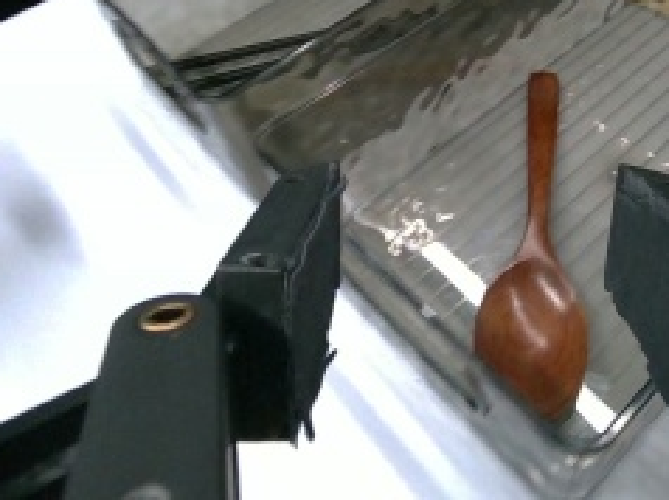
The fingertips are 14.0 cm off the table.
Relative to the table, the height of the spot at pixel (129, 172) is 0.0 cm.
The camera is 23.1 cm above the table.
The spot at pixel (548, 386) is 1.6 cm above the table.
